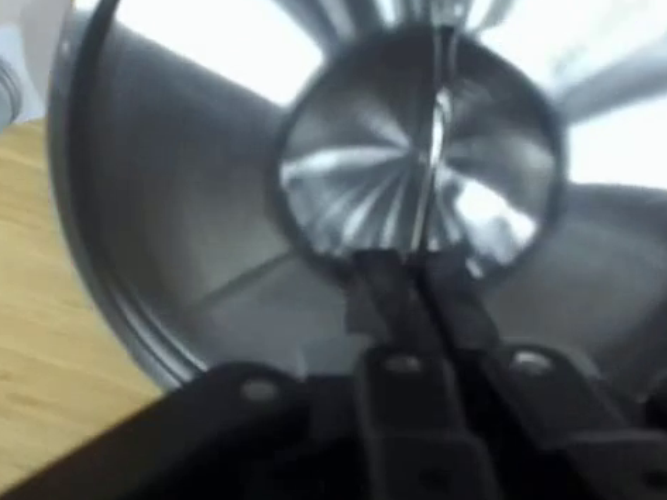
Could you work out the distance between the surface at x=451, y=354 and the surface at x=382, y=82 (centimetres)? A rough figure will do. About 6cm.
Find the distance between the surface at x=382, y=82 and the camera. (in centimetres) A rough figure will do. About 18cm.
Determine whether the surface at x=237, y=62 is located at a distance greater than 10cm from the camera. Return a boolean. True
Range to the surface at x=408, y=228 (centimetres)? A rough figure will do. About 18cm.
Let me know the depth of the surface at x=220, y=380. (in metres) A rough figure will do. About 0.12m.
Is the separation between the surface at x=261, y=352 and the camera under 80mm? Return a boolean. False
